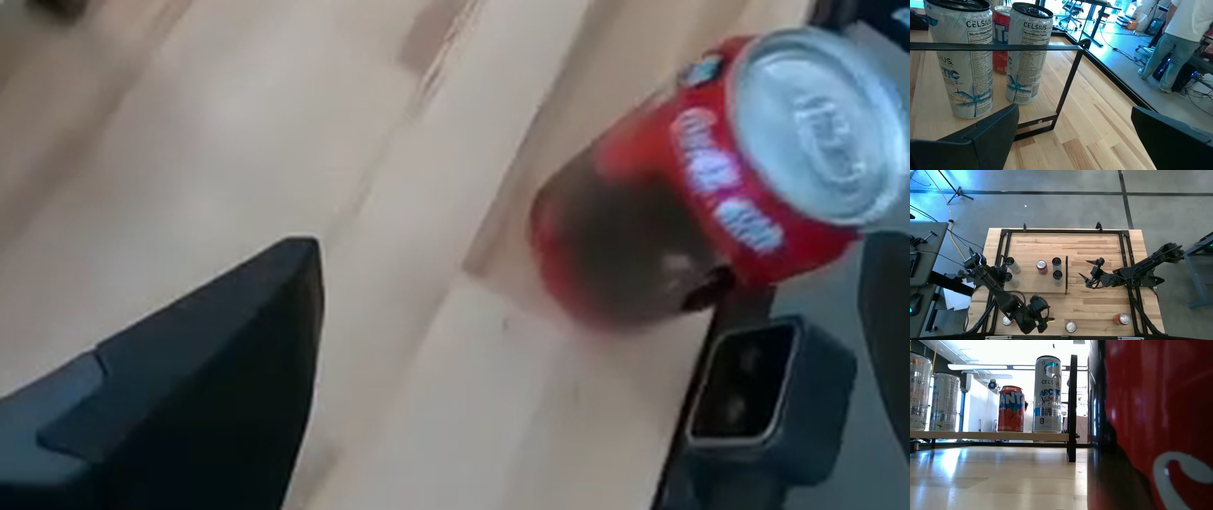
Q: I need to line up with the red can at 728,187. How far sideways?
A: 44 millimetres right.
